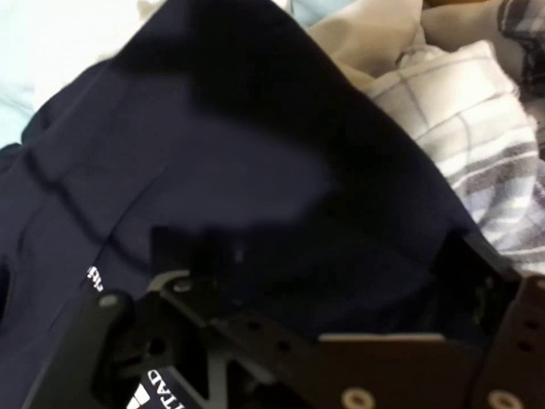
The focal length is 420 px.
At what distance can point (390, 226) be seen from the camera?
0.488 feet

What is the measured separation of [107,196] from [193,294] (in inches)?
2.81

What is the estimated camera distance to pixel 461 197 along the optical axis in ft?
0.52

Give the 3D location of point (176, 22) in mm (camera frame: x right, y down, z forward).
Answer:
(-37, -70, 160)

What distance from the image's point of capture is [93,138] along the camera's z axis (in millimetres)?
159

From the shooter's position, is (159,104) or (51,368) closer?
(51,368)

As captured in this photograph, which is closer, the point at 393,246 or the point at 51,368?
the point at 51,368

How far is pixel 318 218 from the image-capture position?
0.498ft

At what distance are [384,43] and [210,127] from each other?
4.50 inches

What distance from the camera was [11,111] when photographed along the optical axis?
251 millimetres

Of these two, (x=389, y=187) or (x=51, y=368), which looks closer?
(x=51, y=368)

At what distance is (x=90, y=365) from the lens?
85 millimetres

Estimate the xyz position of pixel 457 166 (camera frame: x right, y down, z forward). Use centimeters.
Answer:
(7.0, -1.4, 16.0)

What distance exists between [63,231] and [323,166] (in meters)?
0.11

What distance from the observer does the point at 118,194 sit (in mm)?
161

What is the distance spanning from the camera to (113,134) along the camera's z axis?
15.9 cm

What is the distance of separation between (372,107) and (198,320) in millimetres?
98

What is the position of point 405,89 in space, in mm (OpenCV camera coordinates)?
(52, -45, 166)

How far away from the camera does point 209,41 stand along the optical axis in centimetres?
15.8

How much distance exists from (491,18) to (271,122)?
6.13 inches

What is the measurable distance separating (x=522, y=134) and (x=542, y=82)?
9.0cm

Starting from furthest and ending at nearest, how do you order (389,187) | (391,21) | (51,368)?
(391,21) > (389,187) > (51,368)

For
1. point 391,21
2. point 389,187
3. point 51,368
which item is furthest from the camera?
point 391,21
